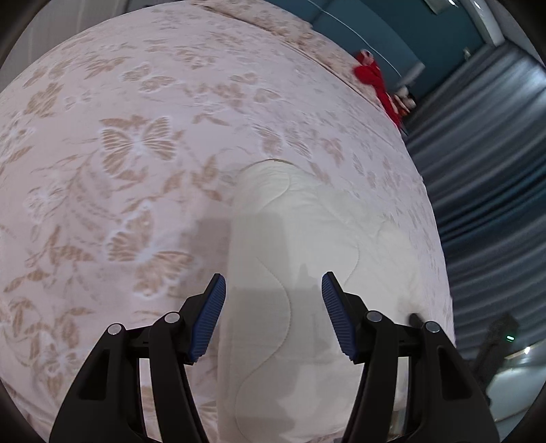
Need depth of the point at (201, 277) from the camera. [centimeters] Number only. 22.8
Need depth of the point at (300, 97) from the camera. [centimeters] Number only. 56.1
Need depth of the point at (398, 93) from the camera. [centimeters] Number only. 144.2
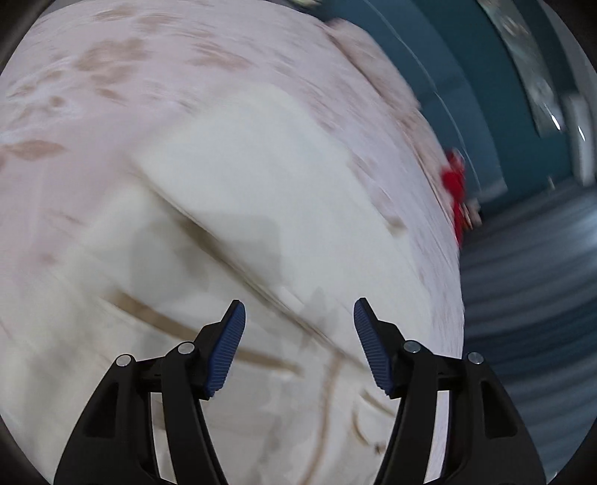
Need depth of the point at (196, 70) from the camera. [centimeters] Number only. 19.3
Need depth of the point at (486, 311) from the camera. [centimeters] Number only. 123.4
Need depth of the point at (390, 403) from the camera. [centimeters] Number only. 23.2
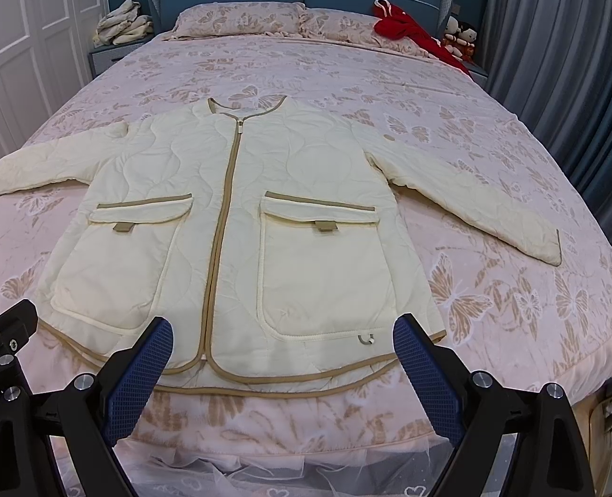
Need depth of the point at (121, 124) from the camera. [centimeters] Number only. 50.1
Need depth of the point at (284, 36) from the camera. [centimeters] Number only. 115.2
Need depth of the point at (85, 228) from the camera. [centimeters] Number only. 33.6
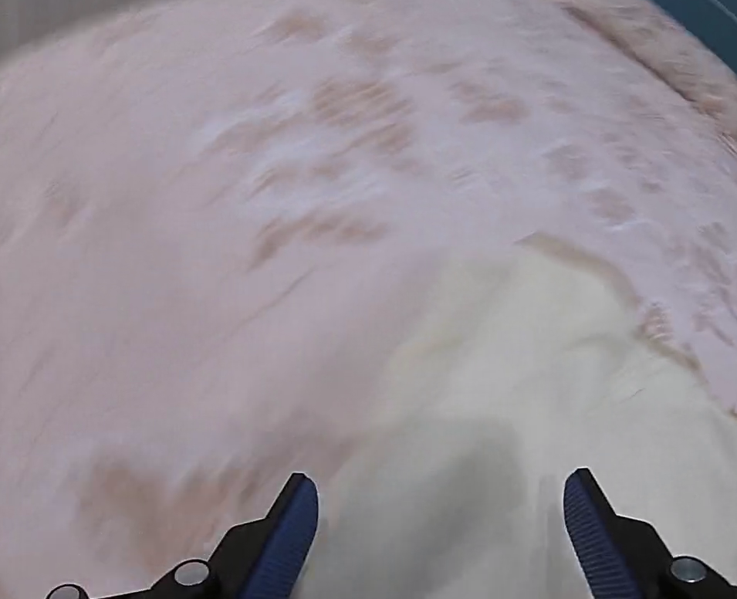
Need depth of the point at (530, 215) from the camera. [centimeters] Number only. 35.7
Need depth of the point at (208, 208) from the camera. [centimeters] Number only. 25.1
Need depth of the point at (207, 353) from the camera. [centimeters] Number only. 20.3
